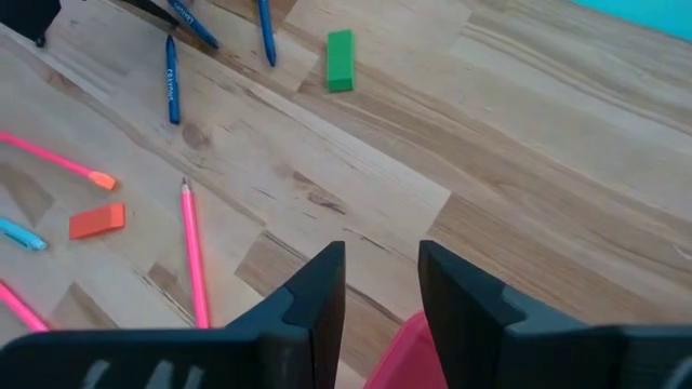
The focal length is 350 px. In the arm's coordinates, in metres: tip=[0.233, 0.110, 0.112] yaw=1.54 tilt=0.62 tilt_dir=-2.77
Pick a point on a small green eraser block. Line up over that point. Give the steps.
Small green eraser block: at (340, 39)
Going straight down, the gripper lands at: (423, 261)
Error right in the image ~ -0.056 m
Error up in the image ~ 0.171 m
Image right, in the arm's axes = (cos(yaw), sin(yaw)) = (cos(1.54), sin(1.54)) = (0.031, 1.000)
Image up, in the arm's axes = (-sin(yaw), cos(yaw)) = (-1.000, 0.031)
Move = error right * image right + error up * image up = -0.056 * (0.031, 1.000) + 0.171 * (-1.000, 0.031) = (-0.173, -0.051) m
New position = tip + move = (0.233, 0.110) + (-0.173, -0.051) = (0.060, 0.059) m
Distance to move = sqrt((-0.173)**2 + (-0.051)**2) = 0.180 m
Already lined up (within 0.02 m)? 0.180 >= 0.02, so no
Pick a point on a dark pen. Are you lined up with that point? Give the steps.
Dark pen: at (198, 27)
Going straight down, the gripper lands at: (423, 261)
Error right in the image ~ -0.185 m
Error up in the image ~ 0.202 m
Image right, in the arm's axes = (cos(yaw), sin(yaw)) = (cos(1.54), sin(1.54)) = (0.031, 1.000)
Image up, in the arm's axes = (-sin(yaw), cos(yaw)) = (-1.000, 0.031)
Move = error right * image right + error up * image up = -0.185 * (0.031, 1.000) + 0.202 * (-1.000, 0.031) = (-0.208, -0.179) m
New position = tip + move = (0.233, 0.110) + (-0.208, -0.179) = (0.025, -0.069) m
Distance to move = sqrt((-0.208)**2 + (-0.179)**2) = 0.274 m
Lined up (within 0.02 m)? 0.274 >= 0.02, so no
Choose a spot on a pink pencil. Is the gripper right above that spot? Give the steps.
Pink pencil: at (188, 200)
Going straight down, the gripper lands at: (423, 261)
Error right in the image ~ -0.179 m
Error up in the image ~ 0.048 m
Image right, in the arm's axes = (cos(yaw), sin(yaw)) = (cos(1.54), sin(1.54)) = (0.031, 1.000)
Image up, in the arm's axes = (-sin(yaw), cos(yaw)) = (-1.000, 0.031)
Move = error right * image right + error up * image up = -0.179 * (0.031, 1.000) + 0.048 * (-1.000, 0.031) = (-0.054, -0.178) m
New position = tip + move = (0.233, 0.110) + (-0.054, -0.178) = (0.179, -0.068) m
Distance to move = sqrt((-0.054)**2 + (-0.178)**2) = 0.186 m
Lined up (within 0.02 m)? 0.186 >= 0.02, so no
